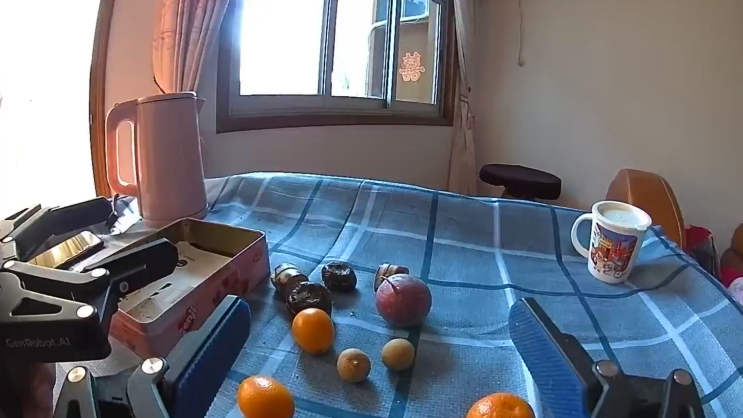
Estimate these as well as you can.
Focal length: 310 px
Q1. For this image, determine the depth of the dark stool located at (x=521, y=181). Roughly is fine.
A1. It's roughly 76 inches from the lens.

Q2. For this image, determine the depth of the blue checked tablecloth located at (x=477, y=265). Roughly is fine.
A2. It's roughly 16 inches from the lens.

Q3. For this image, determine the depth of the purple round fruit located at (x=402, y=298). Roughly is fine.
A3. It's roughly 10 inches from the lens.

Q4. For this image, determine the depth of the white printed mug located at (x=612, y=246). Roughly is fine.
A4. It's roughly 13 inches from the lens.

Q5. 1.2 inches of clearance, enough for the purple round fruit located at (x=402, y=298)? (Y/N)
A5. N

